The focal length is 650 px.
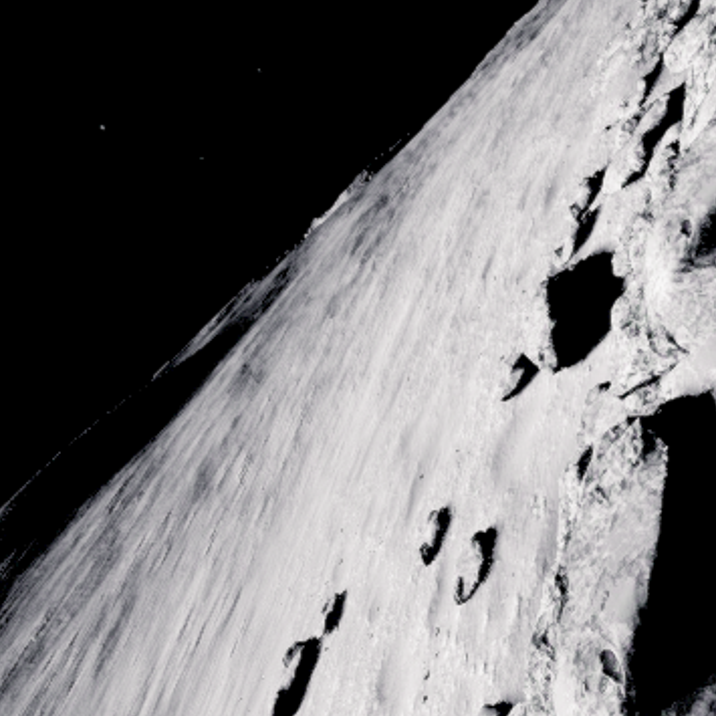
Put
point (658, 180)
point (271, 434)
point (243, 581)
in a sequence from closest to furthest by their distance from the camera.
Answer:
point (658, 180)
point (243, 581)
point (271, 434)

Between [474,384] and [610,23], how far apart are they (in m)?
8.04

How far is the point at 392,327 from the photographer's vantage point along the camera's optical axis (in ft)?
58.6

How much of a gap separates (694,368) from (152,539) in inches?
1549

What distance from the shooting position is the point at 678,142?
4.71m

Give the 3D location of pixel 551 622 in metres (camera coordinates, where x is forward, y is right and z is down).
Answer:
(2.75, 0.79, 1.04)

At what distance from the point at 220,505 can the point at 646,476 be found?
27.9 metres

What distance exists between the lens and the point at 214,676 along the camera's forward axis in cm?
1593

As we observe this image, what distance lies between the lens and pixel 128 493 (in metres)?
60.9

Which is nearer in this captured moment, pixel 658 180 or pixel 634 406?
pixel 634 406

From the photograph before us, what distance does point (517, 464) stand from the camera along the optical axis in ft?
17.4

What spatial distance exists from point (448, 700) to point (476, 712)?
52 cm

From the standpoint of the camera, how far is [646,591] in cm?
236

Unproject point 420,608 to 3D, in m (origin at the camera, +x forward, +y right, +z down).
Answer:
(6.15, 0.58, 2.17)

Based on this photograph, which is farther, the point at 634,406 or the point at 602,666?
the point at 634,406

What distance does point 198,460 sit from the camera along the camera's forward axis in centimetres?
4248

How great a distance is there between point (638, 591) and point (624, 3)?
11.7 metres

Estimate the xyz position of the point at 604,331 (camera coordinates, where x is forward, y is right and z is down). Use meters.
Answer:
(4.79, 1.87, -0.21)

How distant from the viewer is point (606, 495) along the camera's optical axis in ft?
9.42

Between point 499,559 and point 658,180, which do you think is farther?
point 499,559

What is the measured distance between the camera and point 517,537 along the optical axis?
15.4ft

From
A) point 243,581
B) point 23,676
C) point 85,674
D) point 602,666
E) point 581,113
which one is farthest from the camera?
point 23,676

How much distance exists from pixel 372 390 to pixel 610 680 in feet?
43.5
